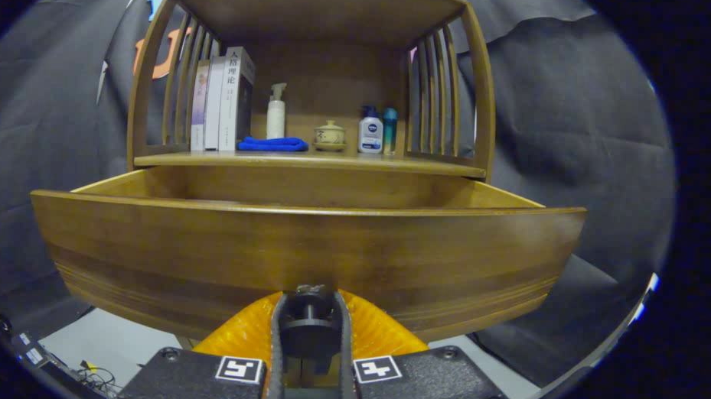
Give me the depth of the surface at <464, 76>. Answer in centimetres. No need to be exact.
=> about 88 centimetres
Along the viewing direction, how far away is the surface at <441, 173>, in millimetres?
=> about 328 millimetres
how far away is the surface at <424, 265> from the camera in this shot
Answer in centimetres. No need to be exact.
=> about 15 centimetres
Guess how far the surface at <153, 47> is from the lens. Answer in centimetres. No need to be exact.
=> about 20 centimetres
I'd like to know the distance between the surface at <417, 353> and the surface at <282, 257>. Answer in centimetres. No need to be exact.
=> about 9 centimetres
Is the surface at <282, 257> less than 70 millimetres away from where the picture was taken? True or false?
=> false
